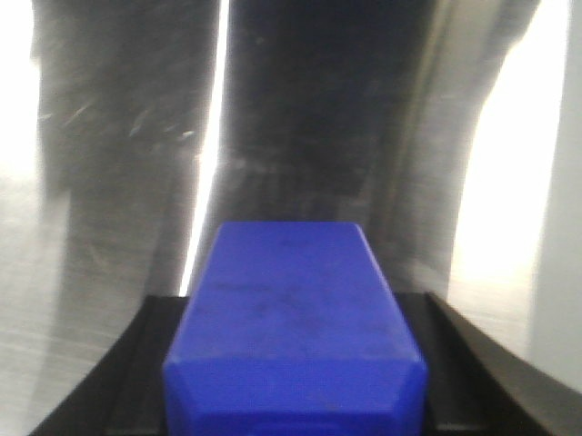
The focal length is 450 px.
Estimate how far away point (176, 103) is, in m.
0.26
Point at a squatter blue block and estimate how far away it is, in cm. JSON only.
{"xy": [294, 344], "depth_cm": 7.3}
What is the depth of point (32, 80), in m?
0.26
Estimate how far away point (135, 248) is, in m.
0.24
